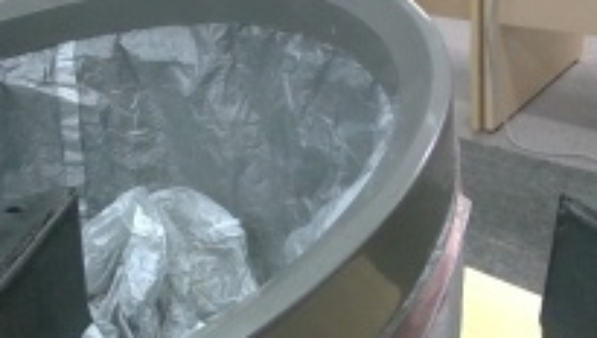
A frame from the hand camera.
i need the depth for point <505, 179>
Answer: 1637 mm
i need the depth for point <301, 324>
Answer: 86 mm
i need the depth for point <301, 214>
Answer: 249 mm
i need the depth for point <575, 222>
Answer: 93 mm
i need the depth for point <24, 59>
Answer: 273 mm
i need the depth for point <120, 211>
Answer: 235 mm
